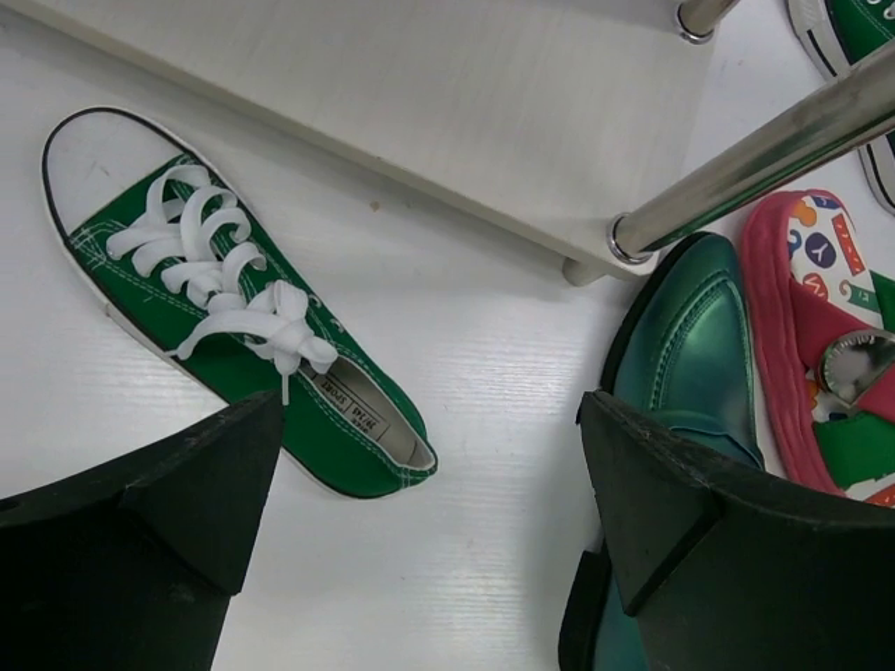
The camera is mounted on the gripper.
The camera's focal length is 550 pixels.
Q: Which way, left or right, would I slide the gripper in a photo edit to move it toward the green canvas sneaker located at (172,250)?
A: left
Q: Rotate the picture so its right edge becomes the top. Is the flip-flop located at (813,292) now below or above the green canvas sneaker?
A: above
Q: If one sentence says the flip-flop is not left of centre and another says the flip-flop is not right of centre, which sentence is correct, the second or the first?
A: the first
